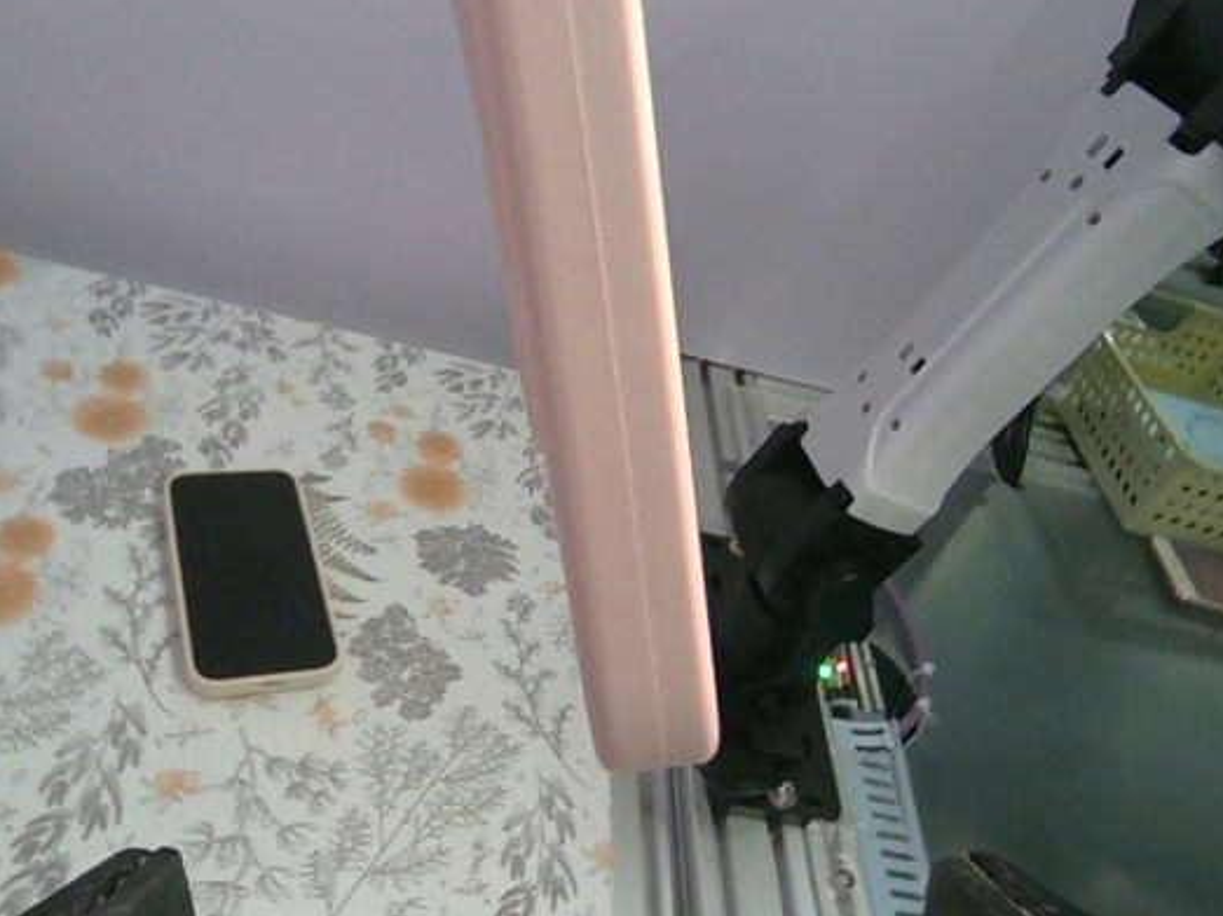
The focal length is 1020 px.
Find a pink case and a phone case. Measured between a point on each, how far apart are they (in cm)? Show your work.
Pink case: pixel (556, 52), depth ≈ 7.3 cm
Phone case: pixel (226, 689), depth ≈ 48.5 cm
Difference in the image plane ≈ 18.6 cm
Depth difference = 48.5 − 7.3 = 41.2 cm
Total distance = √(difference in the image plane² + depth difference²) = √(18.6² + 41.2²) = 45.2 cm
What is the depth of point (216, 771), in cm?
46.1
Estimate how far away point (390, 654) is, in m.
0.534
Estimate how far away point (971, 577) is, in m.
0.707
